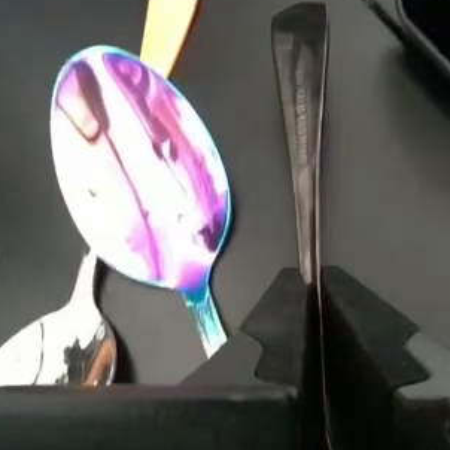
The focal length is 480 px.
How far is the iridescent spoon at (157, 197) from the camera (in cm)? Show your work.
True span ≈ 4.1 cm
Endpoints: (80, 231), (224, 169)
Span in pixels = √((224 − 80)² + (231 − 169)²) = 157 px
Depth = focal length × true span / span in pixels = 480 × 4.1 / 157 = 12.5 cm
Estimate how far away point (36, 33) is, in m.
0.179
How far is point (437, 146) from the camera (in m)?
0.139
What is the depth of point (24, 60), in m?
0.174
